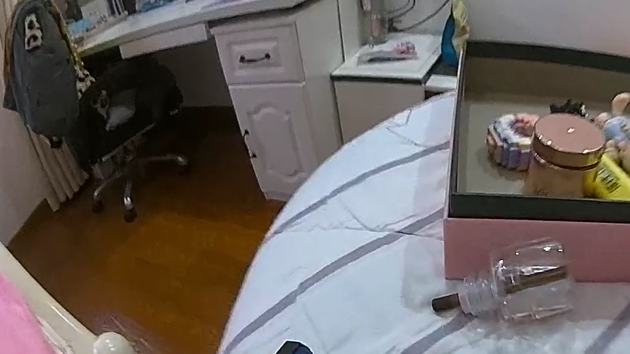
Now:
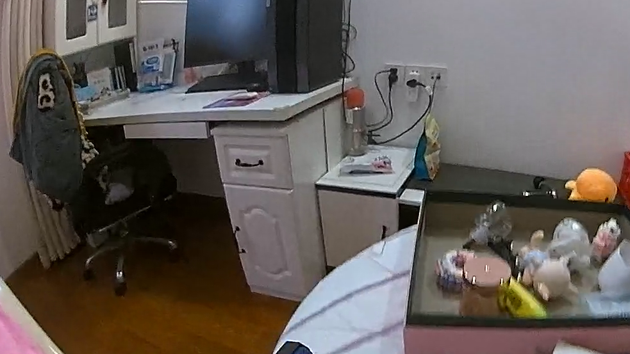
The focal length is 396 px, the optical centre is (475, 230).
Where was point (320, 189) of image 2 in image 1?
[337, 81]
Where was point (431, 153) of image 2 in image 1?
[459, 36]
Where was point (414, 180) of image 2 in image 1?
[441, 65]
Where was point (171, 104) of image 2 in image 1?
[170, 13]
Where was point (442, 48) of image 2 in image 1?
out of view
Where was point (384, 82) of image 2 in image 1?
out of view
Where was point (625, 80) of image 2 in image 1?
out of view
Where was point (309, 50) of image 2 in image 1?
out of view
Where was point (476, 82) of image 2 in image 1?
out of view
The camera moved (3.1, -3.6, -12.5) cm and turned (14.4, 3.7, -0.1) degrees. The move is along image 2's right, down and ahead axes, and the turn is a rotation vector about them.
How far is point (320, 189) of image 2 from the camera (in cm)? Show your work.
Match in image 1: (337, 81)
Lens distortion: too large to triangulate
Depth: about 128.6 cm
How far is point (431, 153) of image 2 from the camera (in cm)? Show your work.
Match in image 1: (459, 36)
Lens distortion: too large to triangulate
Depth: about 141.6 cm
